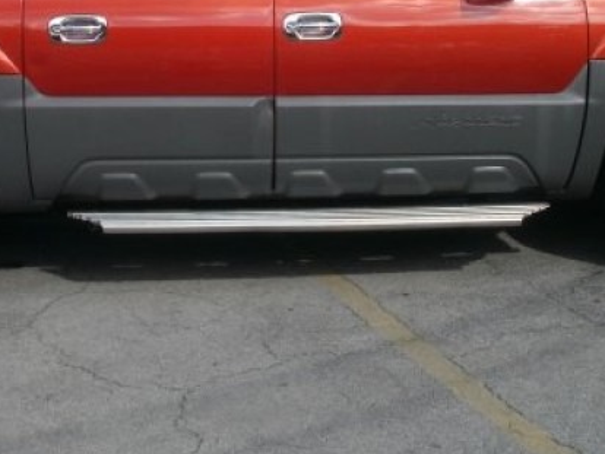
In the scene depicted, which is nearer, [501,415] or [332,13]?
[501,415]

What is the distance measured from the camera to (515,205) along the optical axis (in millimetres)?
4721

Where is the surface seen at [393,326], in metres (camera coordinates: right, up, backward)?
(0.36, -0.39, -4.34)

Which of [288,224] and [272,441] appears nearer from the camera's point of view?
[272,441]

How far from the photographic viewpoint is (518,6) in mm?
4430

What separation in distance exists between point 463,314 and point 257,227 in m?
0.92

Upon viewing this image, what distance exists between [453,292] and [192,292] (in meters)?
1.14

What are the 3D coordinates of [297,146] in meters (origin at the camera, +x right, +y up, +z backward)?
(-0.02, 0.34, -4.42)

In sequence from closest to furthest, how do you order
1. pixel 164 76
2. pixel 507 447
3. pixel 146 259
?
pixel 507 447 → pixel 164 76 → pixel 146 259

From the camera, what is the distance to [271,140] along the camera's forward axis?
4398mm

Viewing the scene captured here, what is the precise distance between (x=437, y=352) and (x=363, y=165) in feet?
2.84

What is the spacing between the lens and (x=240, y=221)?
14.5 ft

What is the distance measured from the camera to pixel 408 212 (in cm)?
460

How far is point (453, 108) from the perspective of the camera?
4.47 metres

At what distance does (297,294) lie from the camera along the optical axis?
4.66m

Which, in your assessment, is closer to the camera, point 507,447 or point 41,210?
point 507,447

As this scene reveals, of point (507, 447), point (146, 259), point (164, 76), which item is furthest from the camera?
point (146, 259)

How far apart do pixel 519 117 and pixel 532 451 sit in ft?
5.35

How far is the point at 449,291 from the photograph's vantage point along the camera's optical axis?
475 cm

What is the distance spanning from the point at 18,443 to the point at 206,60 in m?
1.71

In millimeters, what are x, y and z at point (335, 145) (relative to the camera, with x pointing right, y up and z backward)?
(136, 346, -4446)

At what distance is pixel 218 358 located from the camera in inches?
158

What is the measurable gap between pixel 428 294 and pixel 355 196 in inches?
20.7
